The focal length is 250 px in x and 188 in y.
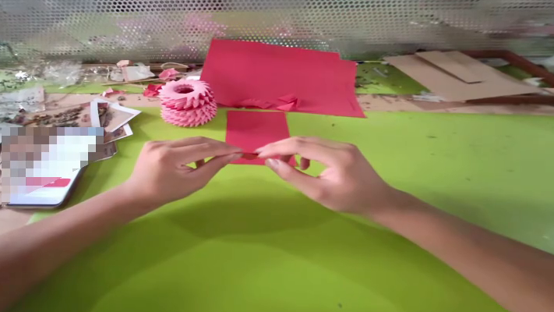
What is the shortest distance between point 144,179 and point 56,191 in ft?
0.513

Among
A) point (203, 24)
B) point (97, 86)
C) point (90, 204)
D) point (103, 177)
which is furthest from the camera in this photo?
point (203, 24)

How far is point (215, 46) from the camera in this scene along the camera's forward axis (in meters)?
0.497

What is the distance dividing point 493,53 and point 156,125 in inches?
32.93

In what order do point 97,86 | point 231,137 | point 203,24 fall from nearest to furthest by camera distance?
point 231,137, point 97,86, point 203,24

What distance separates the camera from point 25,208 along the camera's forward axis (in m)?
0.268

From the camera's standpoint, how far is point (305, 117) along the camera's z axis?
0.470 metres

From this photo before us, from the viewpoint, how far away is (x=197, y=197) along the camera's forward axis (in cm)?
32.9

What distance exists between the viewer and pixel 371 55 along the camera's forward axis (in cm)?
65.2

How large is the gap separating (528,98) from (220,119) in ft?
2.001

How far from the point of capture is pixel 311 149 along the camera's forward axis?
0.849 feet

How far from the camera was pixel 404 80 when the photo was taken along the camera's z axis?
1.996 feet

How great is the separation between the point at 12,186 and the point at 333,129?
1.599 feet

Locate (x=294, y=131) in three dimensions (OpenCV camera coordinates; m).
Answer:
(0.029, -0.057, 0.443)

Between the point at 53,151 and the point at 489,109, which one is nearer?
the point at 53,151

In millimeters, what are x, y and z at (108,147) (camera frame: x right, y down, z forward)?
(-263, -12, 349)

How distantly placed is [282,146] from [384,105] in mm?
364

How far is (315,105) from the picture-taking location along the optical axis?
0.506 meters

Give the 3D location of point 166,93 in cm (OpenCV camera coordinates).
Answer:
(-17.9, -13.2, 36.6)

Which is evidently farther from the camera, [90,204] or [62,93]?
[62,93]

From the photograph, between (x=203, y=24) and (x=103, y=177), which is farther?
(x=203, y=24)

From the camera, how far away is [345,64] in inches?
22.14

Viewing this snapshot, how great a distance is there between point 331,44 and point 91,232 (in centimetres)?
77.9
